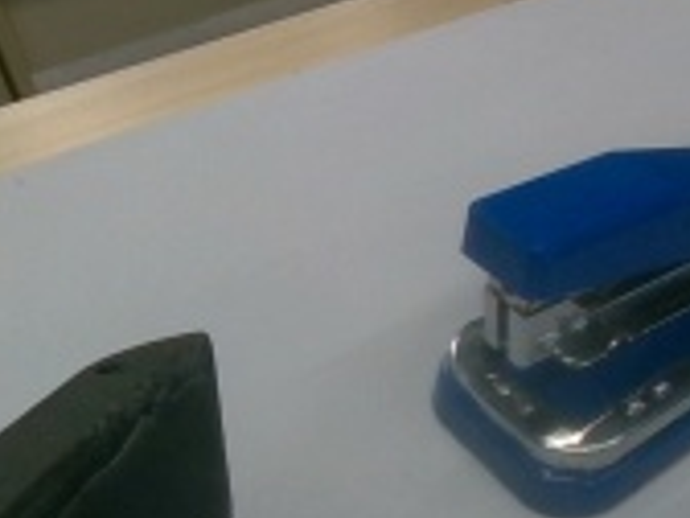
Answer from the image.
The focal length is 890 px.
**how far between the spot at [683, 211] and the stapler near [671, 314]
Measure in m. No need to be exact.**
About 0.03 metres.

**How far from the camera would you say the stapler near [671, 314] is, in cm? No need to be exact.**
19 centimetres, roughly.

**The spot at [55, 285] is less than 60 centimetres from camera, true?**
Yes

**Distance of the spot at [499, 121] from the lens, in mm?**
Depth: 326 millimetres.

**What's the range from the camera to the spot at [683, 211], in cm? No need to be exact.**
18 centimetres or so.

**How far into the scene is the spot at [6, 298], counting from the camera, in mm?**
277 millimetres from the camera.

